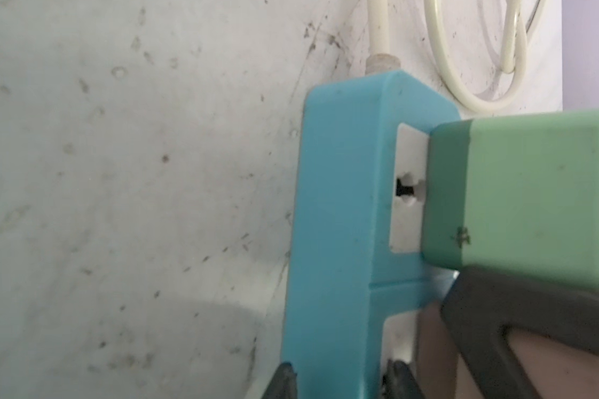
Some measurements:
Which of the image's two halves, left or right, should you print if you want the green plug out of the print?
left

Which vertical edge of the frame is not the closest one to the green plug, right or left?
left

